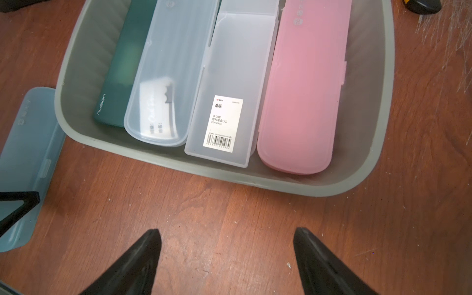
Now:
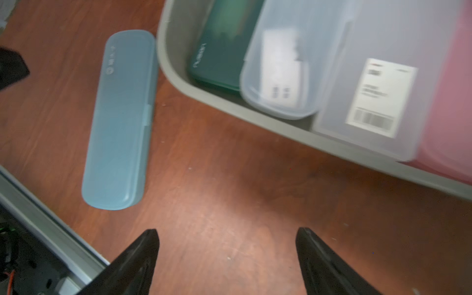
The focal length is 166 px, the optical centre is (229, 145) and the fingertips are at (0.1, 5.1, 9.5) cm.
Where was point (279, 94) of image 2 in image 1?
[155, 130]
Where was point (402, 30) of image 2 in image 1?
[236, 72]
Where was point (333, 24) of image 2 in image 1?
[194, 70]
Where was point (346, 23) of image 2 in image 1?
[203, 68]
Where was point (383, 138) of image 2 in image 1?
[226, 153]
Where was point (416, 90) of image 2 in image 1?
[245, 115]
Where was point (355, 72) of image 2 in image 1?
[208, 107]
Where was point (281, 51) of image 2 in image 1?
[154, 97]
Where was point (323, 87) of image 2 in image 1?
[190, 119]
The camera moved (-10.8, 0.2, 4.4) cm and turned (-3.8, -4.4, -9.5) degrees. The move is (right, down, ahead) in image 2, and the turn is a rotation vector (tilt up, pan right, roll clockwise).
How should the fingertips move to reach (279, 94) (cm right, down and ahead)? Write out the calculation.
Same point in image 1: (155, 130)
Lens distortion: small
Without the rotation = (155, 130) rotated by (3.8, 4.4, 9.5) degrees = (173, 109)
Parallax in x = 173 − 279 = -106 px
Pixels from centre = 173 − 229 = -56 px
Depth = (focal length × move right − pixels from centre × move ahead) ÷ parallax = (166 × (-10.8) − (-56) × 4.4) ÷ (-106) = (-1792.8 − (-246.4)) ÷ (-106) = -1546.4 ÷ (-106) = 14.6 cm
Right of the camera ≈ 4.3 cm
Down from the camera ≈ -4.2 cm
Offset = (right, down, depth) − fingertips = (4.3, -4.2, 14.6) − (0.1, 5.1, 9.5) = (4.2, -9.3, 5.1) cm
Between the fingers? no
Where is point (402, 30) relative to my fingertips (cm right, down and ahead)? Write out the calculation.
Same point in image 1: (236, 72)
Lens distortion: small
Without the rotation = (236, 72) rotated by (3.8, 4.4, 9.5) degrees = (263, 61)
Parallax in x = 263 − 402 = -139 px
Pixels from centre = 263 − 229 = 34 px
Depth = (focal length × move right − pixels from centre × move ahead) ÷ parallax = (166 × (-10.8) − 34 × 4.4) ÷ (-139) = (-1792.8 − 149.6) ÷ (-139) = -1942.4 ÷ (-139) = 14.0 cm
Right of the camera ≈ 14.6 cm
Down from the camera ≈ -9.1 cm
Offset = (right, down, depth) − fingertips = (14.6, -9.1, 14.0) − (0.1, 5.1, 9.5) = (14.5, -14.2, 4.5) cm
Between the fingers? no
